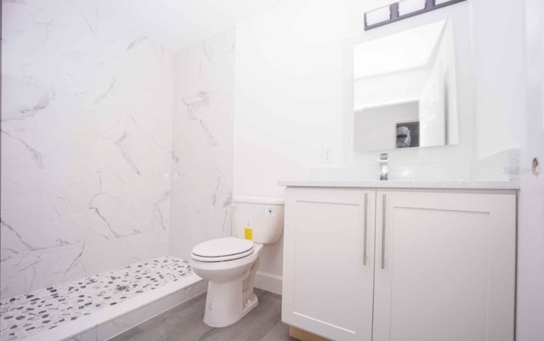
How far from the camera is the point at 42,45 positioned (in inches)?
44.8

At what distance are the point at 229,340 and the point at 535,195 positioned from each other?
141 cm

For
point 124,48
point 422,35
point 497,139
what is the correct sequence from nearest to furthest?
point 497,139, point 422,35, point 124,48

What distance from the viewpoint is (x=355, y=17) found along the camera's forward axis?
5.42 ft

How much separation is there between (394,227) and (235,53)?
197 cm

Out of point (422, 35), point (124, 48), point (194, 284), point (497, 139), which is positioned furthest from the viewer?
point (124, 48)

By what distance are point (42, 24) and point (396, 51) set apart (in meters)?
1.96

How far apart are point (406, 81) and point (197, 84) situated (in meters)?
1.87

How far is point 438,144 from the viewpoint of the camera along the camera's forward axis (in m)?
1.39

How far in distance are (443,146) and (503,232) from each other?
705 millimetres

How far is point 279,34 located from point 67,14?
1.47 m

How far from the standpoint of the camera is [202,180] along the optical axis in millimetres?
2305

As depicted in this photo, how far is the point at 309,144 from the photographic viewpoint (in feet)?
5.83

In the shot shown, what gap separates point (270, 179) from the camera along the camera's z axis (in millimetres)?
1930

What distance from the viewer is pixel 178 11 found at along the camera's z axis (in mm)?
2012

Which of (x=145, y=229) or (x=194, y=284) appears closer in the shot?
(x=194, y=284)

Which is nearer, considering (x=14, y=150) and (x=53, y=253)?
(x=14, y=150)

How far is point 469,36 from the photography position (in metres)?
1.35

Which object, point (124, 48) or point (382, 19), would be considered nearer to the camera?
point (382, 19)

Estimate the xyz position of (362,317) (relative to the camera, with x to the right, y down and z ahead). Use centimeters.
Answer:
(39, 64, 103)

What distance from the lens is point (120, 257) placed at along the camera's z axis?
209 cm

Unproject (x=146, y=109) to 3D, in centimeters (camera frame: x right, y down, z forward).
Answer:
(-124, -60, 234)

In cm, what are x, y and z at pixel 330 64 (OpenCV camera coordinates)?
(43, -78, 173)
